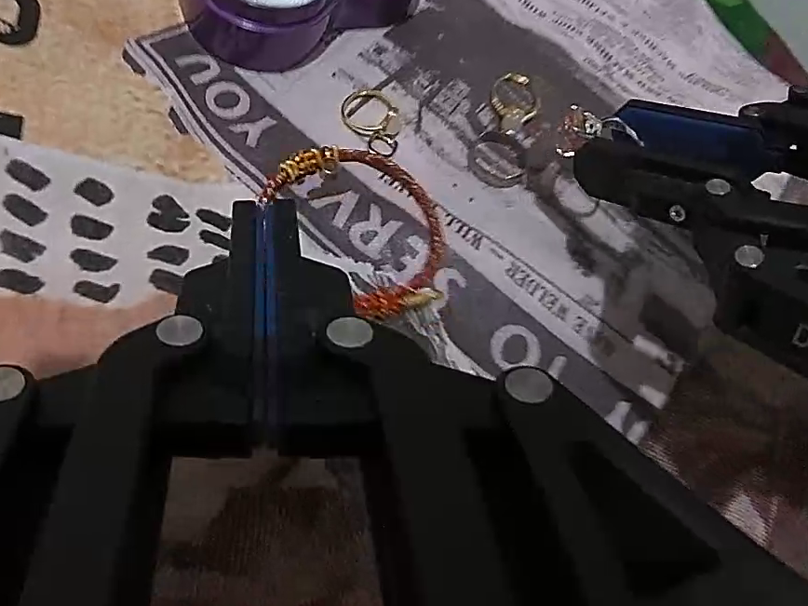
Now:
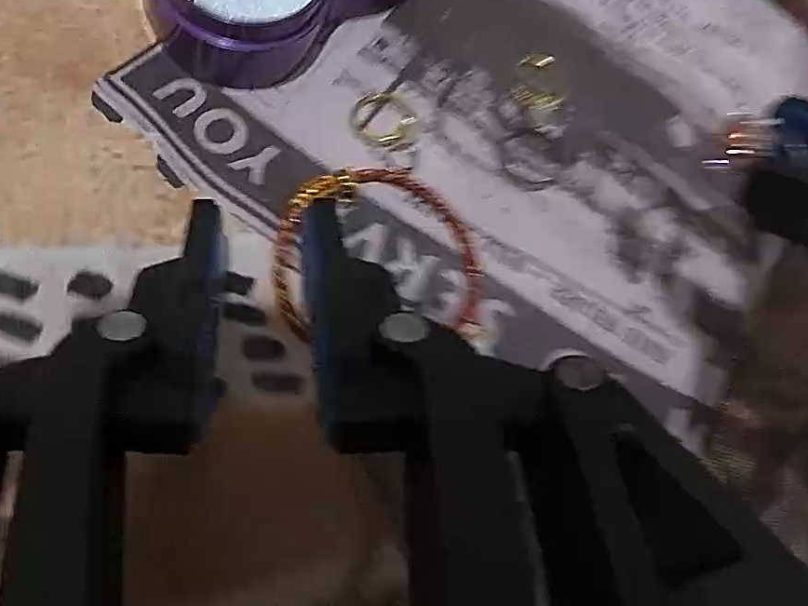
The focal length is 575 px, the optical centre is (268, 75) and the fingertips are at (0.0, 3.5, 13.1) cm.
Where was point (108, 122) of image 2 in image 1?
[133, 73]
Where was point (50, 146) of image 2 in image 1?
[82, 80]
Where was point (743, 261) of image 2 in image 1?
[698, 282]
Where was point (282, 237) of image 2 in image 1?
[265, 193]
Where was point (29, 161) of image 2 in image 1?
[62, 87]
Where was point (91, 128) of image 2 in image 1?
[118, 75]
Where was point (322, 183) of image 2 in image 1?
[308, 154]
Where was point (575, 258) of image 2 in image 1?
[532, 248]
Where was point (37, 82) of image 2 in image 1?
[79, 31]
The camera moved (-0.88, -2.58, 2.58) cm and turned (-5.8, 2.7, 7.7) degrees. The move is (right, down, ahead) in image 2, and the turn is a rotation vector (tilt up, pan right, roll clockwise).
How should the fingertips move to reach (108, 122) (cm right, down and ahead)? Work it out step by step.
Match in image 1: (133, 73)
Lens distortion: small
Without the rotation = (133, 73) rotated by (5.8, -2.7, -7.7) degrees = (101, 35)
Disparity in y = 35 - 122 = -87 px
Pixels from centre = 35 - 75 = -40 px
Depth = (focal length * move down - pixels from centre * move ahead) / disparity = (575 * (-2.58) - (-40) * 2.58) / (-87) = (-1483.5 - (-103.2)) / (-87) = -1380.3 / (-87) = 15.9 cm
Right of the camera ~ -4.6 cm
Down from the camera ~ 1.3 cm
Offset = (right, down, depth) - fingertips = (-4.6, 1.3, 15.9) - (0.0, 3.5, 13.1) = (-4.6, -2.2, 2.8) cm
Between the fingers? no
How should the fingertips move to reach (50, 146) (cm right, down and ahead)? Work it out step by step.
Match in image 1: (82, 80)
Lens distortion: small
Without the rotation = (82, 80) rotated by (5.8, -2.7, -7.7) degrees = (50, 49)
Disparity in y = 49 - 146 = -97 px
Pixels from centre = 49 - 75 = -26 px
Depth = (focal length * move down - pixels from centre * move ahead) / disparity = (575 * (-2.58) - (-26) * 2.58) / (-97) = (-1483.5 - (-67.08)) / (-97) = -1416.42 / (-97) = 14.6 cm
Right of the camera ~ -5.8 cm
Down from the camera ~ 1.9 cm
Offset = (right, down, depth) - fingertips = (-5.8, 1.9, 14.6) - (0.0, 3.5, 13.1) = (-5.8, -1.6, 1.5) cm
Between the fingers? no
